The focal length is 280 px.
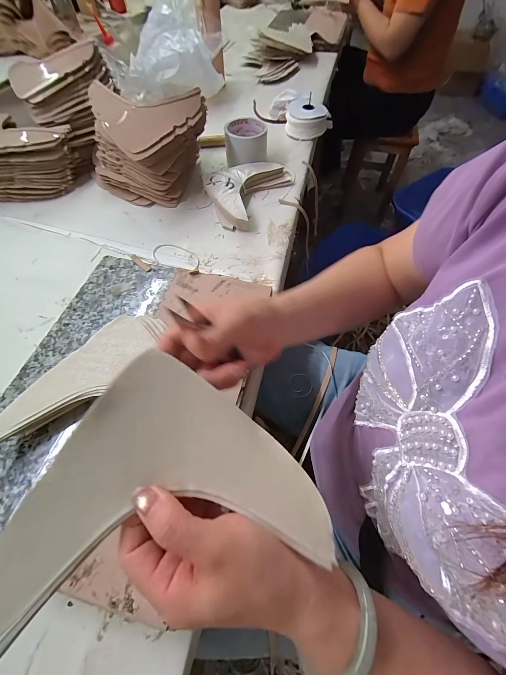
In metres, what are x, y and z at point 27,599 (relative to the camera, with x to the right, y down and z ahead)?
(-0.124, 0.143, 0.152)

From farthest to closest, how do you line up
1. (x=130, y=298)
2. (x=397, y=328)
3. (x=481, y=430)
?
(x=130, y=298) > (x=397, y=328) > (x=481, y=430)

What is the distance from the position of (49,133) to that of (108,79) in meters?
0.171

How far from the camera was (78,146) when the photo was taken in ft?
1.813

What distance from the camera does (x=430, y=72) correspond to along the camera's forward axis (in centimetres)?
113.3

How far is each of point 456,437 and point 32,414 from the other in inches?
14.81

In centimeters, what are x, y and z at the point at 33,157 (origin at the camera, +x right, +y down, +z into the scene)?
(-41.1, -33.6, 50.8)

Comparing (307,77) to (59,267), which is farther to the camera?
(307,77)

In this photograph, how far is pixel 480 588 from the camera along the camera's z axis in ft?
0.433

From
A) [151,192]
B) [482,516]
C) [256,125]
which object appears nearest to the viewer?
[482,516]

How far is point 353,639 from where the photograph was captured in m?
0.170

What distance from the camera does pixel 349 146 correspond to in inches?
73.82

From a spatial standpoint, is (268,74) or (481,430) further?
(268,74)

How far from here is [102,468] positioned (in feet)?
0.568

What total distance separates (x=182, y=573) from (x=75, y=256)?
0.503m

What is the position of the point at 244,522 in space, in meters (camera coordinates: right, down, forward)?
(-0.006, 0.115, 0.174)

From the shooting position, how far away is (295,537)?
0.585ft

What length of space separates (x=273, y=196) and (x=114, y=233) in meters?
0.323

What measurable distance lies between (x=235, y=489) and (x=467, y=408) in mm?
156

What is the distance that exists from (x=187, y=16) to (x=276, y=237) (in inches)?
32.33

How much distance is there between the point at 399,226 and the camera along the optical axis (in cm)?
167.3

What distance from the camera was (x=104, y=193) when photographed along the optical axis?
22.87 inches
